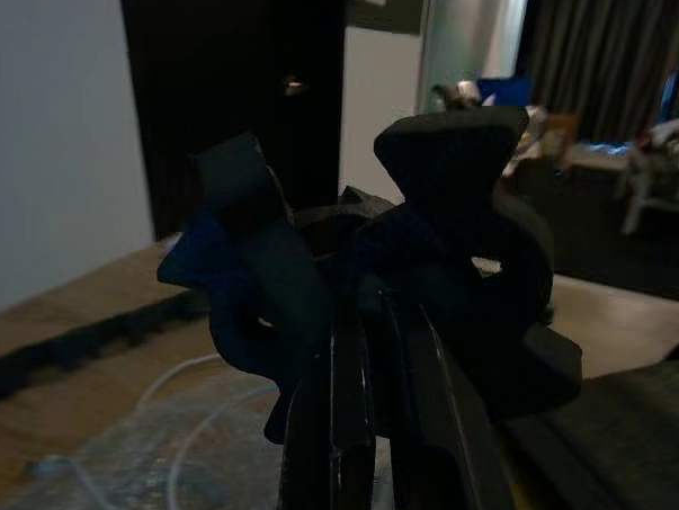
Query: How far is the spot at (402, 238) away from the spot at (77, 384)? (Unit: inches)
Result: roughly 14.2 in
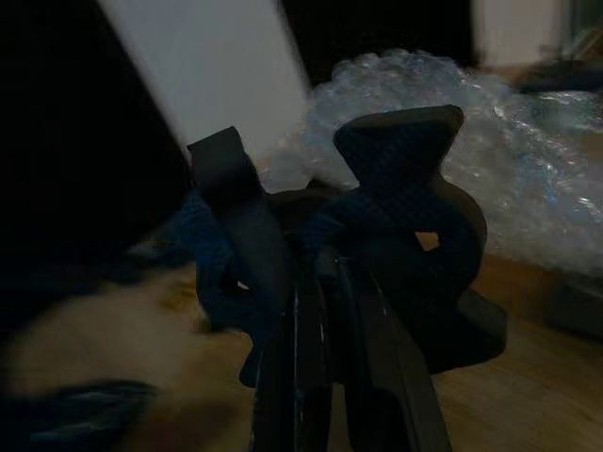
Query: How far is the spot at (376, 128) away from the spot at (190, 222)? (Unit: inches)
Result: roughly 2.7 in
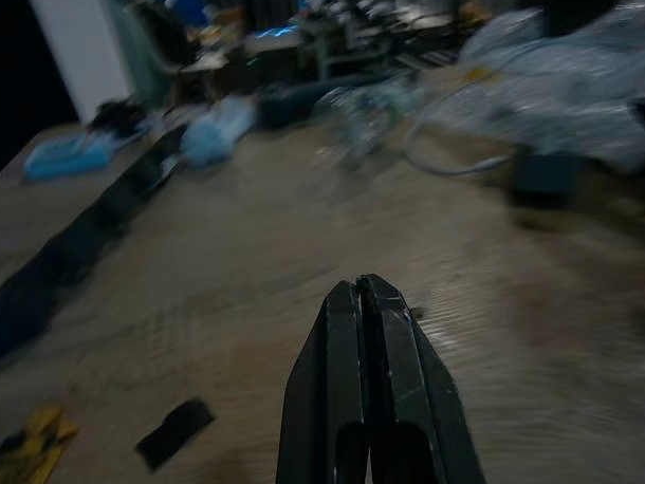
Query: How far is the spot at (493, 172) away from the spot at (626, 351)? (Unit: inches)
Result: roughly 7.2 in
